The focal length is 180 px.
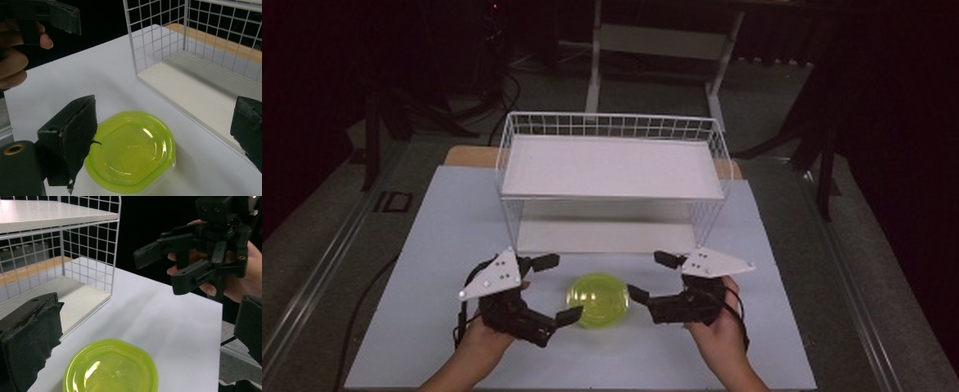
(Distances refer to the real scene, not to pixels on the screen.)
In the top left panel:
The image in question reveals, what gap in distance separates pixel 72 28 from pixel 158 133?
15.1 cm

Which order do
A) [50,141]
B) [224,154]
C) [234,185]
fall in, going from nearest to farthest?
[50,141], [234,185], [224,154]

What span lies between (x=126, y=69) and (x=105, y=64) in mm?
67

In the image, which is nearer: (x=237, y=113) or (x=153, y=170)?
(x=237, y=113)

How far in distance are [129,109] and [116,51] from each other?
25.1cm

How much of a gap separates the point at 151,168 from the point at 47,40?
0.184m

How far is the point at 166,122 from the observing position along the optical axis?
0.302m

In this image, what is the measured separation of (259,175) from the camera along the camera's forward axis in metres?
0.216

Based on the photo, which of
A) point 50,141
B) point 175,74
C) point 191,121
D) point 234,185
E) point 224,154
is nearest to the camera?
point 50,141

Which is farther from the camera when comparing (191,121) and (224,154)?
(191,121)

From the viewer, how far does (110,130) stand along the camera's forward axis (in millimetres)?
233

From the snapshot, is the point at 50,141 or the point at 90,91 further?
the point at 90,91

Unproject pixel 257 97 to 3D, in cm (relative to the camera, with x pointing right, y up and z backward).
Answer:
(22.2, 0.1, -29.3)

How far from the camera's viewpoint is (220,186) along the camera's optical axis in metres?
0.214

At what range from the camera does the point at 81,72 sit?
46.3cm

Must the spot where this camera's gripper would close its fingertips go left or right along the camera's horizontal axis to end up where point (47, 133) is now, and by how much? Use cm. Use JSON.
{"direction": "left", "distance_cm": 4.7}

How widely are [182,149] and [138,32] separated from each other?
465mm

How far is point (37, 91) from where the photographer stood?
16.73 inches

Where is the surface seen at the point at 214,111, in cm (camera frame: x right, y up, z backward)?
(14.0, -2.3, -28.6)

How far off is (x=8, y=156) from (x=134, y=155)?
0.158 meters

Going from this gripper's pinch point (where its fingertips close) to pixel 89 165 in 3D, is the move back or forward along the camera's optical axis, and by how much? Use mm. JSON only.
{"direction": "forward", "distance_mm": 87}

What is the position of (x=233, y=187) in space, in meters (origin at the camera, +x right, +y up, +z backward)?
(0.128, -0.112, -0.211)

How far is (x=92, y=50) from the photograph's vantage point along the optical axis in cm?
55.0

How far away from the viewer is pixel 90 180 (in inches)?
9.79

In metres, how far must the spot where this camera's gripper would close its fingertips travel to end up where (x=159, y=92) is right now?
0.241

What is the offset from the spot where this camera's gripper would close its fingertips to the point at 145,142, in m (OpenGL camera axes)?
(-0.001, -0.048, -0.104)

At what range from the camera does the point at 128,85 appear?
1.297ft
